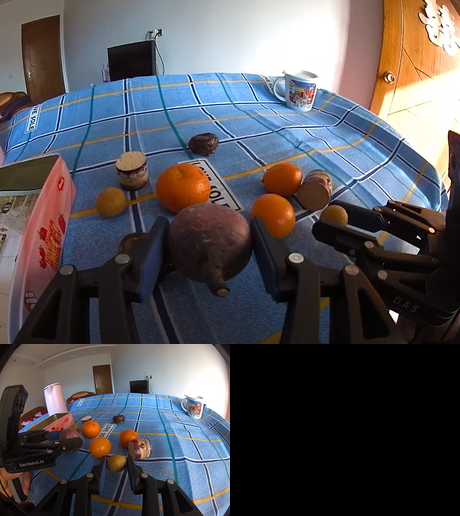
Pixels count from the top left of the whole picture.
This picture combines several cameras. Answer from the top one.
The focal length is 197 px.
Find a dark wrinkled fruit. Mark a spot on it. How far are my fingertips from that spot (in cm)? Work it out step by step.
Where the fingertips would meet: at (209, 222), depth ~ 13.1 cm
Dark wrinkled fruit: at (203, 143), depth ~ 24.1 cm
Forward = object depth - fingertip depth = 24.1 - 13.1 = 11.0 cm
Right of the fingertips ~ -0.7 cm
Down from the fingertips ~ -6.9 cm
Straight-line distance = sqrt(forward**2 + right**2 + down**2) = sqrt(11.0**2 + (-0.7)**2 + (-6.9)**2) = 13.0 cm
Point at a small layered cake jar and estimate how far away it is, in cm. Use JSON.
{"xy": [132, 170], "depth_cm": 18.1}
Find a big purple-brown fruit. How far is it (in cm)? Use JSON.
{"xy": [210, 242], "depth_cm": 9.1}
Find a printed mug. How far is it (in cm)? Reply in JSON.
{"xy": [300, 90], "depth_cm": 41.9}
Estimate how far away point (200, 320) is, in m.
0.096
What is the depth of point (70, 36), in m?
2.295
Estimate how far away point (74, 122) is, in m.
0.323
